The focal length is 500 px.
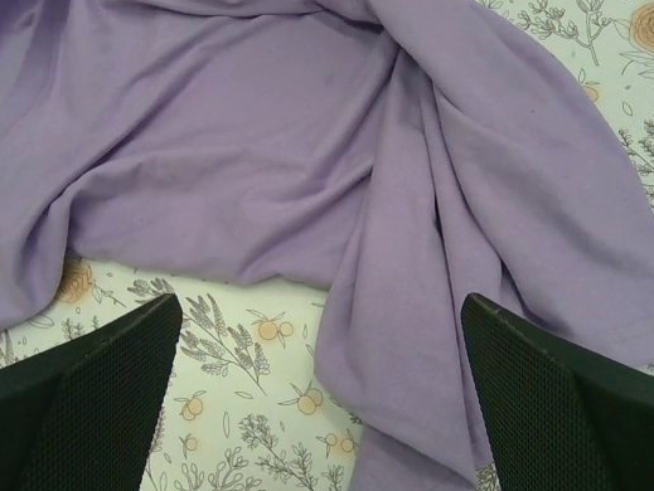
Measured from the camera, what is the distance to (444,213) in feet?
0.860

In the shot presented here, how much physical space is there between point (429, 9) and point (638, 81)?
13.2cm

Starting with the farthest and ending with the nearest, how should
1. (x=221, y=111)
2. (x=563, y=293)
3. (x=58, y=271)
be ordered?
1. (x=221, y=111)
2. (x=58, y=271)
3. (x=563, y=293)

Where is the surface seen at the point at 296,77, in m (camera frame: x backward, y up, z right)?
(-0.335, 0.114, -0.021)

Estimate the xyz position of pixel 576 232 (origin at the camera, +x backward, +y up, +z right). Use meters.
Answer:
(-0.241, 0.006, 0.122)

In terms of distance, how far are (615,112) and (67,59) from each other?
0.385 m

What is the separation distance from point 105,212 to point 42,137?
0.313ft

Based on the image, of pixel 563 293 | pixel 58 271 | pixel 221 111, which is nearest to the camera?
pixel 563 293

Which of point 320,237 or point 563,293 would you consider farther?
point 320,237

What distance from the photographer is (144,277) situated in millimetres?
313

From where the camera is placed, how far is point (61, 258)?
11.99 inches

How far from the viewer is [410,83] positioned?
0.309 metres

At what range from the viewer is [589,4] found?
31.3cm

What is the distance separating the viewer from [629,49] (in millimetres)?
299

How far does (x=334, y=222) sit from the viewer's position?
298mm

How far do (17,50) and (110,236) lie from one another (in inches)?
7.77

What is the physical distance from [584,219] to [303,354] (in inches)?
6.41

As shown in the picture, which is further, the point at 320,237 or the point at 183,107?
the point at 183,107

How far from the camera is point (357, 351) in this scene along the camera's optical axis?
253 mm

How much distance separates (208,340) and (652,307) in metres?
0.234

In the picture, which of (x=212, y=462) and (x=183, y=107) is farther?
(x=183, y=107)

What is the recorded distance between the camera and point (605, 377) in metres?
0.084

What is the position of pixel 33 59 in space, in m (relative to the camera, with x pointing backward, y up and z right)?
(-0.381, 0.145, -0.230)
